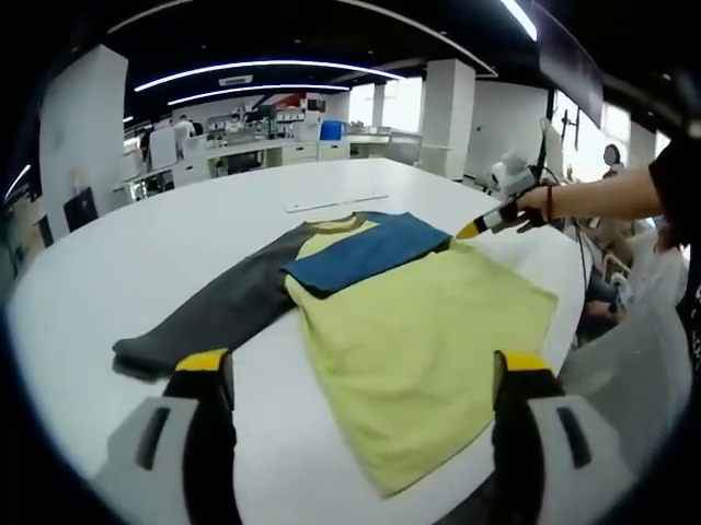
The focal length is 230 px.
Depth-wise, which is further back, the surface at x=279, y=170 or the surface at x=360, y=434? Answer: the surface at x=279, y=170
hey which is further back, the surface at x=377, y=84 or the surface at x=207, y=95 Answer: The surface at x=377, y=84 is further.
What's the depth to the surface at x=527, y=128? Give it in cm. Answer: Depth: 327 cm.
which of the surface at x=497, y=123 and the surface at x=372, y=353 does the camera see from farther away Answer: The surface at x=497, y=123 is further.
